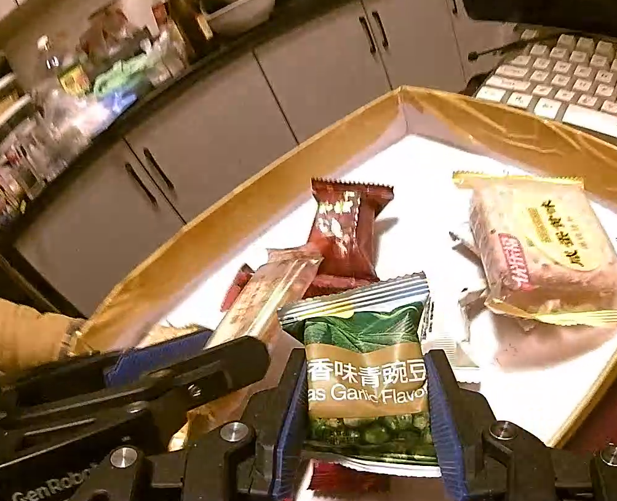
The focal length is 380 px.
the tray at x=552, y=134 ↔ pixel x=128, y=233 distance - 92.3 centimeters
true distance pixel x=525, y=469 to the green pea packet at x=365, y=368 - 5.8 centimeters
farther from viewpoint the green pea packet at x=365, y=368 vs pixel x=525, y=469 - The green pea packet at x=365, y=368
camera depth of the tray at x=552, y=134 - 18.6 centimeters
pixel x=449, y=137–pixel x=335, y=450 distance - 23.8 centimeters
